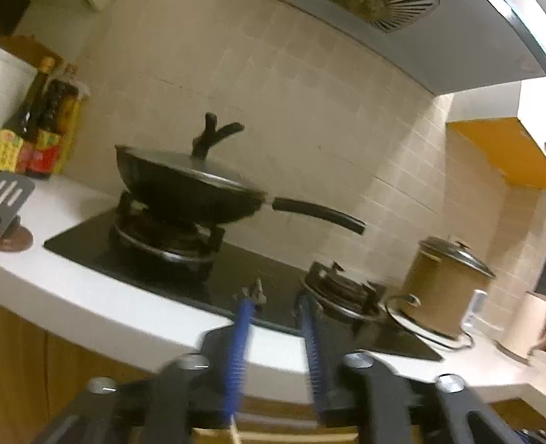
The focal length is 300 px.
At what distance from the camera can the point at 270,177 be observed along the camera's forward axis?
0.88 meters

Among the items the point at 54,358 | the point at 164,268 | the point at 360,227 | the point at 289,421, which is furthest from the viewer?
the point at 360,227

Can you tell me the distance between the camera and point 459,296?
68.5cm

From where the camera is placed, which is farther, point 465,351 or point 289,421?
point 465,351

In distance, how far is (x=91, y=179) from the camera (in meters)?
0.76

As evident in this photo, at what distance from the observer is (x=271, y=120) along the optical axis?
848 millimetres

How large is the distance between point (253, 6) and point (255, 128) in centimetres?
41.3

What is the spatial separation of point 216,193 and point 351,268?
0.66 metres

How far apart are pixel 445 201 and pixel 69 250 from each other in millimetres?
1181

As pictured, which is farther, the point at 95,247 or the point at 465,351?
the point at 465,351

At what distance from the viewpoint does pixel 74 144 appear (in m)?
0.73

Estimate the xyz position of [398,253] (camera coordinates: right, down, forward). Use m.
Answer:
(0.455, 0.113, 1.023)

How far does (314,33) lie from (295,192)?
1.713 feet

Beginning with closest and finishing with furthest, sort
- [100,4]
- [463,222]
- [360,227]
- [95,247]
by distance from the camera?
[95,247] < [360,227] < [100,4] < [463,222]

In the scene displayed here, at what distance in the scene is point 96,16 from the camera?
0.65 metres

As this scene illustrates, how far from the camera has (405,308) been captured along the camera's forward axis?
0.78m

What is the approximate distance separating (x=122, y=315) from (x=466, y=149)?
1266 mm

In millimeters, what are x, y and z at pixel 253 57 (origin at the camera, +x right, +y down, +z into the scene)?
(-59, -490, 801)

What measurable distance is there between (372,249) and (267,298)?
1.996ft

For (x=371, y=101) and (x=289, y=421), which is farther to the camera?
(x=371, y=101)

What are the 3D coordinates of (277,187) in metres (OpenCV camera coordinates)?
(0.012, -0.101, 0.888)

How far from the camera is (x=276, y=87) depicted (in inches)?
32.79

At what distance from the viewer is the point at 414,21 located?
647 mm
